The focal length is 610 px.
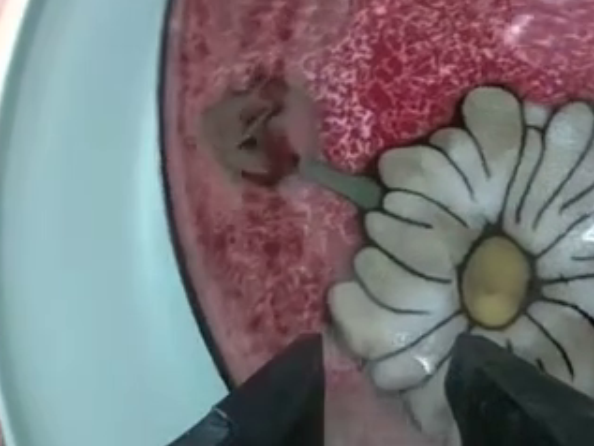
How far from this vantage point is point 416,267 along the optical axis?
113 mm

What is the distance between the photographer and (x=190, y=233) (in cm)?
12.8

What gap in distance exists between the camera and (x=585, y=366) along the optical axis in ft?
0.316

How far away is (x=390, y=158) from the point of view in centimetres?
12.0

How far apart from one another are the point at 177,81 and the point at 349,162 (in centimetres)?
4.1

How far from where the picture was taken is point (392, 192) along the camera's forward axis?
118mm

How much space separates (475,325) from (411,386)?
0.054 ft

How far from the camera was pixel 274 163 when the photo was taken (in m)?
0.131

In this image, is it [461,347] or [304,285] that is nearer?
[461,347]

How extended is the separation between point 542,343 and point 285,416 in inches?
2.03

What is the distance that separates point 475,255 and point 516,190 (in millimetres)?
14

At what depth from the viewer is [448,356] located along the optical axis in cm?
10.9

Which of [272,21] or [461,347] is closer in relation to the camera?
[461,347]

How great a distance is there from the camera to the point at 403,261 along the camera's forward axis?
0.115m

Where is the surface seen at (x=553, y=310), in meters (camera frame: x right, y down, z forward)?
(0.044, 0.015, 0.100)

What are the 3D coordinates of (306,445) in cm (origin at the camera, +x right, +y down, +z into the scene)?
(0.1, 2.9, 7.9)

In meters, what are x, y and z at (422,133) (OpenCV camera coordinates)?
(0.025, -0.017, 0.118)

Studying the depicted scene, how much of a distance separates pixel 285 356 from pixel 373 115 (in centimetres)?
5.5

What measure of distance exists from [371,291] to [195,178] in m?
0.044

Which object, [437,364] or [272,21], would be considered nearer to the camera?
[437,364]

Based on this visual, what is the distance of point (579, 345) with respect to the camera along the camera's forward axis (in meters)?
0.097
